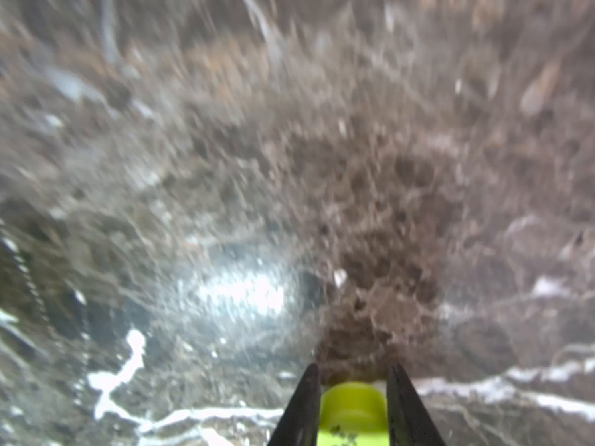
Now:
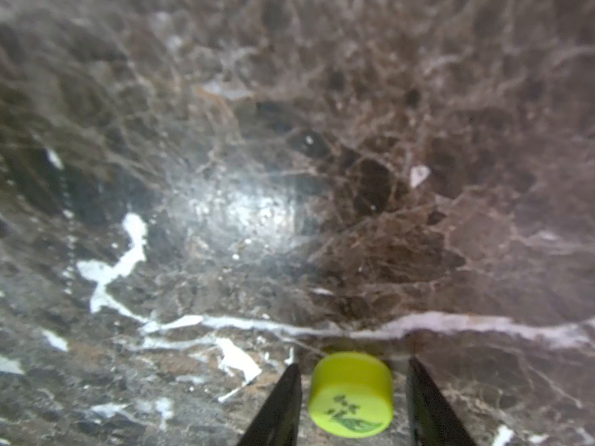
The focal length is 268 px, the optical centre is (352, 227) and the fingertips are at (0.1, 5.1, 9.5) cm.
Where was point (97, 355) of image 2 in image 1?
out of view
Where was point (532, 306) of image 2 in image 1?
[457, 365]
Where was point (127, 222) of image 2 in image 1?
[129, 337]
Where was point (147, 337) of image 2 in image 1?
[142, 437]
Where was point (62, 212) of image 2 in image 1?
[80, 335]
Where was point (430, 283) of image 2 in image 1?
[370, 356]
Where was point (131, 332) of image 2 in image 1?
[128, 434]
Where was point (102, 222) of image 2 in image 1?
[111, 339]
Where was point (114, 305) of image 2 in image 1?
[115, 409]
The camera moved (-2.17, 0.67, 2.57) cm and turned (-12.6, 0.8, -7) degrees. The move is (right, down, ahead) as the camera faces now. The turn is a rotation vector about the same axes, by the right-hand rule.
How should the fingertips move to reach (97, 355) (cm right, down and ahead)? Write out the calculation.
Match in image 1: out of view, so can't triangulate
Depth ≈ 10.5 cm
Right of the camera ≈ -10.0 cm
Down from the camera ≈ 4.7 cm
Offset = (right, down, depth) - fingertips = (-10.0, 4.7, 10.5) - (0.1, 5.1, 9.5) = (-10.1, -0.4, 1.0) cm
Between the fingers? no
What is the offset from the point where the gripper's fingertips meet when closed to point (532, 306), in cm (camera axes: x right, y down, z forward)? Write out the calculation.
Match in image 1: (457, 365)
Lens distortion: small
With the camera's turn undone = (457, 365) rotated by (12.6, -0.8, 7) degrees = (431, 307)
Parallax in x = 431 - 532 = -101 px
Pixels from centre = 431 - 352 = 79 px
Depth = (focal length × move right - pixels from centre × move ahead) / parallax = (268 × (-2.17) - 79 × 2.57) / (-101) = (-581.56 - 203.03) / (-101) = -784.59 / (-101) = 7.8 cm
Right of the camera ≈ 5.2 cm
Down from the camera ≈ 2.1 cm
Offset = (right, down, depth) - fingertips = (5.2, 2.1, 7.8) - (0.1, 5.1, 9.5) = (5.1, -3.0, -1.7) cm
Between the fingers? no
